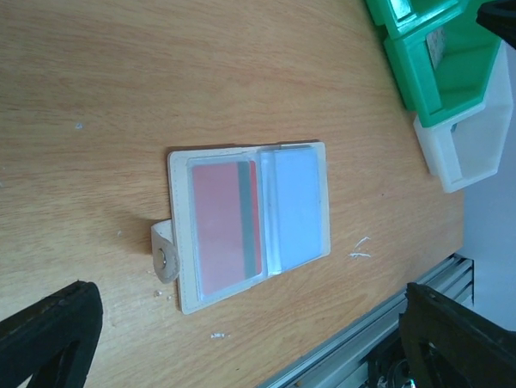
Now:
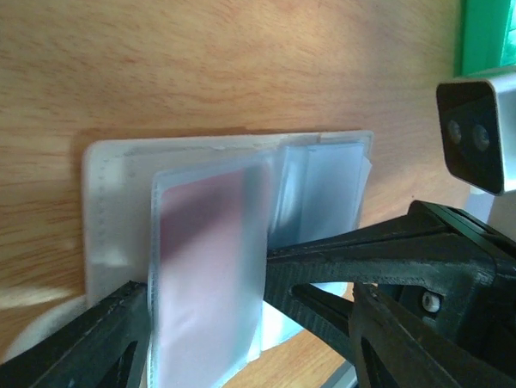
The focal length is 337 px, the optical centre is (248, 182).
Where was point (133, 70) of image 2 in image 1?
[178, 120]
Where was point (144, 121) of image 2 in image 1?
[184, 140]
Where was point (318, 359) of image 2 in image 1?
[318, 311]
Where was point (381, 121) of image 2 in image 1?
[330, 138]
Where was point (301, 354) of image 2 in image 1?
[301, 301]
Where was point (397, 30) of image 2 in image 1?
[327, 83]
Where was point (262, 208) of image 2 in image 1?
[247, 183]
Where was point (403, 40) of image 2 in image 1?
[333, 88]
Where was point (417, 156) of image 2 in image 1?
[376, 163]
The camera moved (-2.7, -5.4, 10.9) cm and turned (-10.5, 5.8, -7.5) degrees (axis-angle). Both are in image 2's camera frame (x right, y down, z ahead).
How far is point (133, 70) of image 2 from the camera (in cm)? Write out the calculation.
Same point in image 1: (178, 120)
Lens distortion: small
With the camera's turn undone = (178, 120) rotated by (10.5, -5.8, 7.5) degrees = (150, 39)
Disparity in y = 39 − 70 = -31 px
Pixels from centre = 39 − 182 = -143 px
Depth = (focal length × move down − pixels from centre × move ahead) ÷ disparity = (337 × (-5.4) − (-143) × 10.9) ÷ (-31) = (-1819.8 − (-1558.7)) ÷ (-31) = -261.1 ÷ (-31) = 8.4 cm
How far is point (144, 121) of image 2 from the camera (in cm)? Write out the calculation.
Same point in image 1: (184, 140)
Lens distortion: small
With the camera's turn undone = (184, 140) rotated by (10.5, -5.8, 7.5) degrees = (155, 62)
Disparity in y = 62 − 121 = -59 px
Pixels from centre = 62 − 182 = -120 px
Depth = (focal length × move down − pixels from centre × move ahead) ÷ disparity = (337 × (-5.4) − (-120) × 10.9) ÷ (-59) = (-1819.8 − (-1308)) ÷ (-59) = -511.8 ÷ (-59) = 8.7 cm
